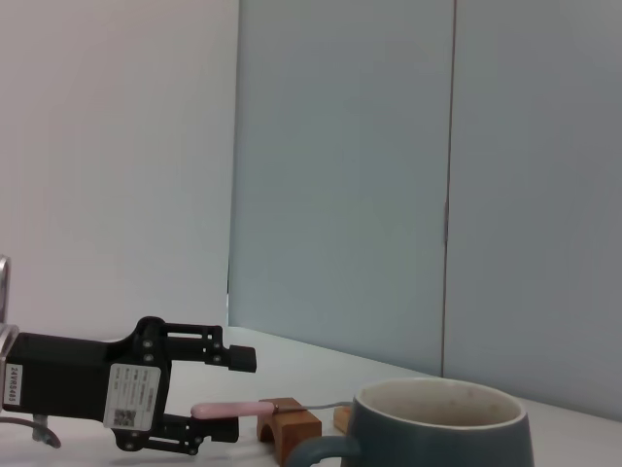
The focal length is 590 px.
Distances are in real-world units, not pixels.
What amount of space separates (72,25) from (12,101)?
0.127 m

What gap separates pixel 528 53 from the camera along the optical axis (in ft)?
2.016

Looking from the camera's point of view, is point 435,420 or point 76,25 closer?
point 435,420

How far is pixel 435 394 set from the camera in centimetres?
29.8

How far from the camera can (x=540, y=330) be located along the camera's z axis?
60.2 centimetres

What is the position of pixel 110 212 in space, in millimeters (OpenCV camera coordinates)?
(-281, -30, 801)

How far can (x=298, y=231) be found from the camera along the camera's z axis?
2.781ft

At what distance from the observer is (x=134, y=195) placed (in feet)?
2.707

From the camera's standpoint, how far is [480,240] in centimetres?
65.1

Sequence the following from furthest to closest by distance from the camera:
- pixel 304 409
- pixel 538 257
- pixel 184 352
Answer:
1. pixel 538 257
2. pixel 304 409
3. pixel 184 352

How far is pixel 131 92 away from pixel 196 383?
0.428 meters

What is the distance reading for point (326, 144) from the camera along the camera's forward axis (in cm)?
81.2

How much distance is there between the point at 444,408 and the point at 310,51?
0.645m

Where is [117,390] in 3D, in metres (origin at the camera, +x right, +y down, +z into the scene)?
(-0.119, 0.093, 0.352)

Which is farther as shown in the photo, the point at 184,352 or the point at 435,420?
the point at 184,352

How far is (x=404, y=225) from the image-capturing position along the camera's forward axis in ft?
2.366

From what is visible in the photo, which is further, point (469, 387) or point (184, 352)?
point (184, 352)

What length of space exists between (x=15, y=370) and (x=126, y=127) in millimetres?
525

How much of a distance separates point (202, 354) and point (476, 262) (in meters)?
0.375

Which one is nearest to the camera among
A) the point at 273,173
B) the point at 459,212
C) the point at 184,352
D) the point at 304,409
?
the point at 184,352

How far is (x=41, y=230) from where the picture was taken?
0.737m

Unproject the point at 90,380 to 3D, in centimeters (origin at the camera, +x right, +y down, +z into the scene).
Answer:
(-13.3, 8.6, 34.9)

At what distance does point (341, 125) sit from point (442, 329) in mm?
300
